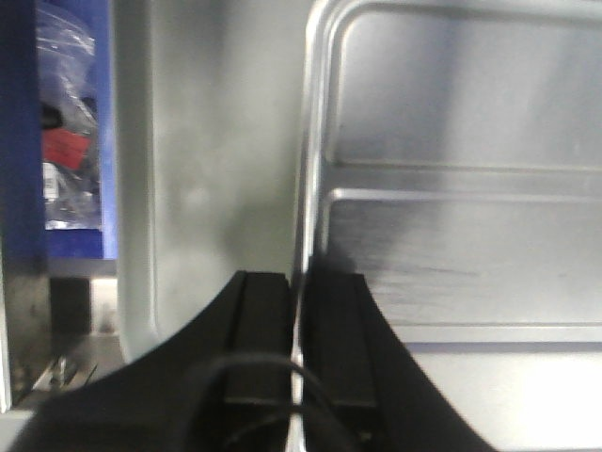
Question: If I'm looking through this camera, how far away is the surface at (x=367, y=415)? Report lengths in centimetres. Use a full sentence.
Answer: The range from the camera to the surface at (x=367, y=415) is 6.9cm.

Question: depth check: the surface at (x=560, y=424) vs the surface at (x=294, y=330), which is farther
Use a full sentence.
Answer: Measured from the camera, the farther of the surface at (x=560, y=424) and the surface at (x=294, y=330) is the surface at (x=560, y=424).

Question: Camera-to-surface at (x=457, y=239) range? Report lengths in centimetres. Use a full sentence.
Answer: In camera coordinates, the surface at (x=457, y=239) has a depth of 13.4cm.

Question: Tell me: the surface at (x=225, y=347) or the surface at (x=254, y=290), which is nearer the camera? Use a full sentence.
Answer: Of the surface at (x=225, y=347) and the surface at (x=254, y=290), nearest the camera position is the surface at (x=225, y=347).

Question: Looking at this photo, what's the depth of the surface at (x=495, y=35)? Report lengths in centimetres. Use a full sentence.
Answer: The surface at (x=495, y=35) is at a depth of 12.1cm.

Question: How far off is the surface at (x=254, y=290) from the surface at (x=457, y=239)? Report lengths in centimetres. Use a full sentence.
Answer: A straight line from the surface at (x=457, y=239) to the surface at (x=254, y=290) would be 6.4cm long.

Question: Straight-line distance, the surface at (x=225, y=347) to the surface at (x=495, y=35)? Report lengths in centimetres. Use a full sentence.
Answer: A string stretched from the surface at (x=225, y=347) to the surface at (x=495, y=35) would measure 10.2cm.

